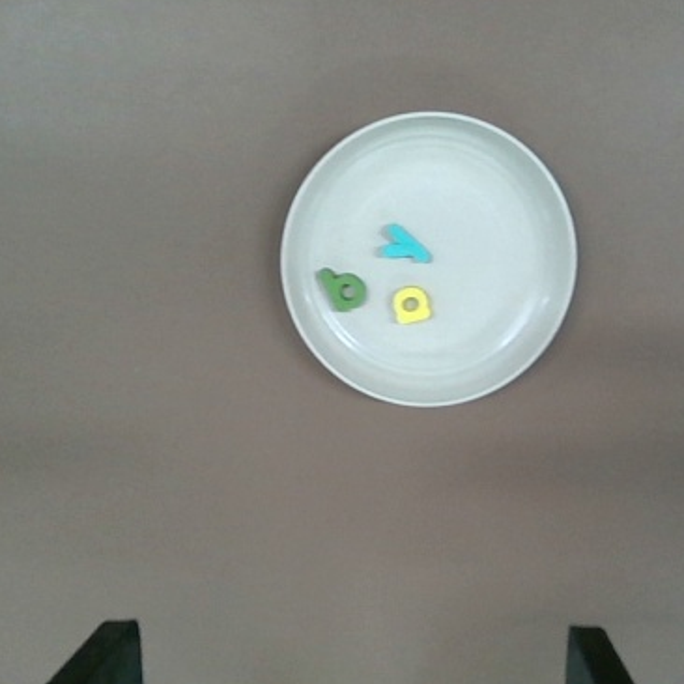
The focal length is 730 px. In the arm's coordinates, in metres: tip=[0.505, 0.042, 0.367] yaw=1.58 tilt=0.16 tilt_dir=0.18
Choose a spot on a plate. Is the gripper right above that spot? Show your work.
Plate: pixel (430, 253)
Spot straight below the gripper: (373, 324)
Error right in the picture ≈ 0.041 m
Error up in the picture ≈ 0.050 m
Picture right, in the arm's axes = (cos(yaw), sin(yaw)) = (cos(1.58), sin(1.58)) = (-0.009, 1.000)
Picture up, in the arm's axes = (-sin(yaw), cos(yaw)) = (-1.000, -0.009)
Move = error right × picture right + error up × picture up = 0.041 × (-0.009, 1.000) + 0.050 × (-1.000, -0.009) = (-0.050, 0.041) m
Target = tip + move = (0.505, 0.042) + (-0.050, 0.041) = (0.455, 0.083) m
Length of the move = √((-0.050)² + 0.041²) = 0.065 m
Lined up (within 0.02 m)? 0.065 ≥ 0.02, so no
